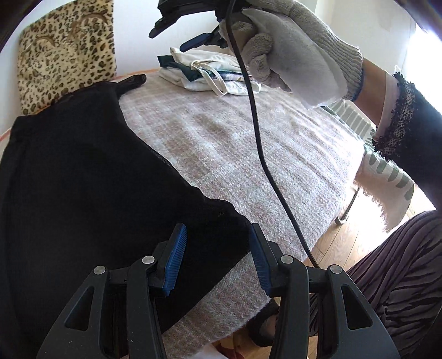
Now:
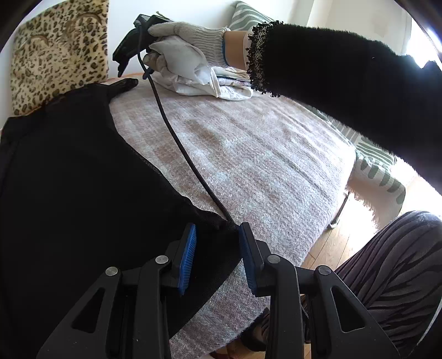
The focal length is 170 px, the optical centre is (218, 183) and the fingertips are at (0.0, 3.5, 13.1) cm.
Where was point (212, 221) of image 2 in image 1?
[220, 209]
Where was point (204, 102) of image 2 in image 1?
[212, 97]
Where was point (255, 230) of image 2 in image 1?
[262, 219]
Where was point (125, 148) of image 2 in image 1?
[134, 141]
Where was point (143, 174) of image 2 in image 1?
[153, 165]
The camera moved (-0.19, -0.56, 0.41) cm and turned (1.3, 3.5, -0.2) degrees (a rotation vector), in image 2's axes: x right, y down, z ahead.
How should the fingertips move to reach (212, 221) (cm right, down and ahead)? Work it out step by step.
Same point in image 1: (220, 209)
Lens distortion: small
With the camera's turn undone = (220, 209) rotated by (-1.3, -3.5, 0.2) degrees = (209, 213)
Shift in y = 213 - 221 = -8 px, too small to triangulate
Depth ≈ 12.9 cm
Right of the camera = (x - centre x) * depth / focal length = (212 - 218) * 12.9 / 170 = -0.5 cm
Down from the camera = (y - centre y) * depth / focal length = (221 - 183) * 12.9 / 170 = 2.9 cm
Offset = (right, down, depth) - fingertips = (-0.5, 2.9, 12.9) - (0.0, 3.5, 13.1) = (-0.5, -0.6, -0.2) cm
Would the fingertips close on that exact spot? yes
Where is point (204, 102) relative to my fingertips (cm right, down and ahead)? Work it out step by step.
Same point in image 1: (212, 97)
Lens distortion: small
With the camera's turn undone = (212, 97) rotated by (-1.3, -3.5, 0.2) degrees = (202, 101)
Shift in x = 202 - 204 = -2 px, too small to triangulate
Depth ≈ 29.9 cm
Right of the camera ≈ -2.7 cm
Down from the camera ≈ -15.4 cm
Offset = (right, down, depth) - fingertips = (-2.7, -15.4, 29.9) - (0.0, 3.5, 13.1) = (-2.7, -18.9, 16.8) cm
Would the fingertips close on that exact spot? no
